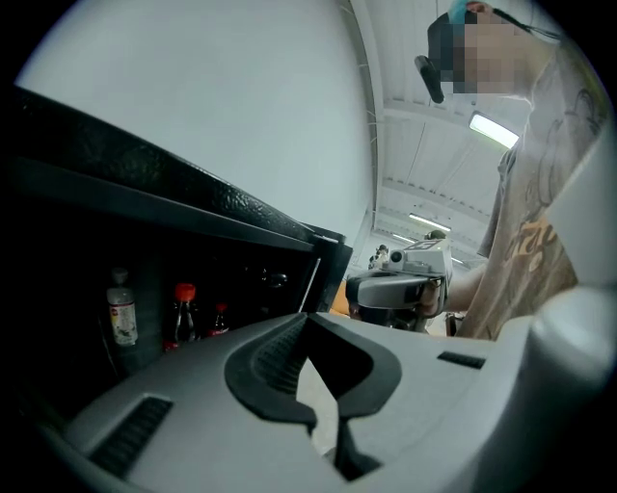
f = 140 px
Query: depth from camera for the spot at 389,314
Result: It's roughly 0.19 m from the lens.
Query: How far is the spot at 403,200 beyond the spot at 210,214 as seen from the camera?
Result: 3.29 m farther.
Query: Depth estimate for the spot at 338,238, please.
Result: The depth is 0.26 m.
Query: The spot at 364,146 is how far from the camera?
Result: 1.70 m.
Query: Depth reading at the spot at 388,201?
Result: It's roughly 3.82 m from the lens.
